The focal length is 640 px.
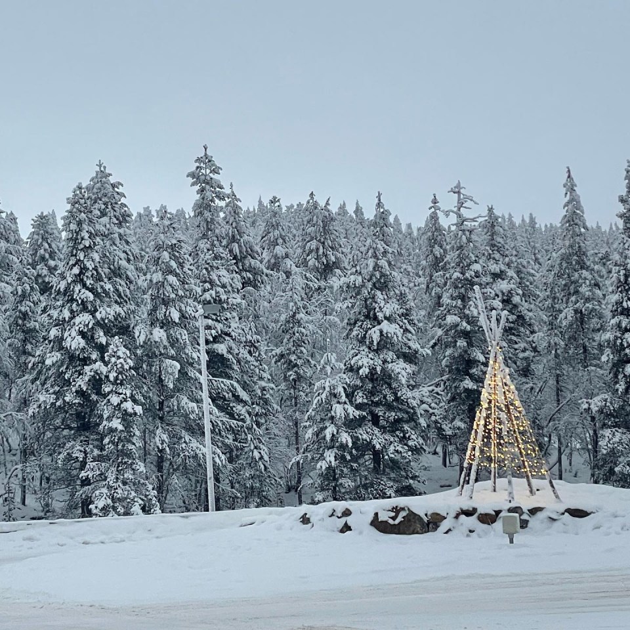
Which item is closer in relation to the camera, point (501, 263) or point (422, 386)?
point (422, 386)

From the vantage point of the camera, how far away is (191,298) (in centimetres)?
2475

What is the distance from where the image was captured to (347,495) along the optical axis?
951 inches

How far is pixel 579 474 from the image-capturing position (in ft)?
122

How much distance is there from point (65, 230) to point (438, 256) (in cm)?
2018

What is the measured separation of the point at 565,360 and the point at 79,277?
2361 centimetres

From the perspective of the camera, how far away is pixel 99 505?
19953 mm

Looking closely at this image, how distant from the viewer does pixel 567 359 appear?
107ft

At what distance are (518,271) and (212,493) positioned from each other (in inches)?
975

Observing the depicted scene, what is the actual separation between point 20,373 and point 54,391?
29.1 ft

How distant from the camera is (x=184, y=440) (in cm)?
2327

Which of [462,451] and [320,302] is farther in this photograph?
[320,302]

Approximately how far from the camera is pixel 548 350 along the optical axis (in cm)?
3300

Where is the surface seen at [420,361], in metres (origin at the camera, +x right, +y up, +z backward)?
(4.66, -2.08, -28.33)

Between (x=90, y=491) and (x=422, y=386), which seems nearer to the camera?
(x=90, y=491)

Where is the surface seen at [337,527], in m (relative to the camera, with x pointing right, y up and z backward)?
(0.48, -4.53, -13.66)

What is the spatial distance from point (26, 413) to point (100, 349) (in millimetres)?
3449

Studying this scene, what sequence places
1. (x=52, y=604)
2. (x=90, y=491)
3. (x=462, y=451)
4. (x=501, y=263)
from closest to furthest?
(x=52, y=604) < (x=90, y=491) < (x=462, y=451) < (x=501, y=263)

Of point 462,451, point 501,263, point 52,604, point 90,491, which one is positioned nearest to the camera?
point 52,604

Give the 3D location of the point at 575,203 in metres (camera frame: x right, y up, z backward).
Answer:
(12.91, 5.51, -31.70)

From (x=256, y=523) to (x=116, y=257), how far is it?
12815 millimetres

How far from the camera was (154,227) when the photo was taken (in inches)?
1640

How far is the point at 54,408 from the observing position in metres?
21.8
